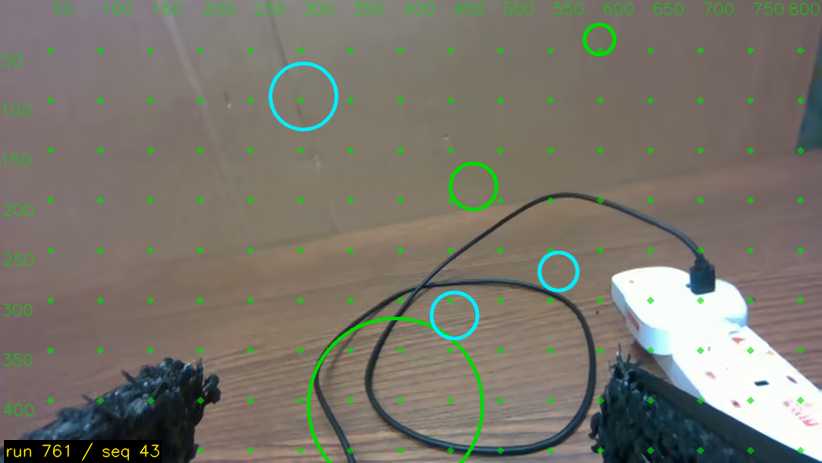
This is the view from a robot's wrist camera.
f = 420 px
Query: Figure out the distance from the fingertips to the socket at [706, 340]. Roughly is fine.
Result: 27 centimetres.
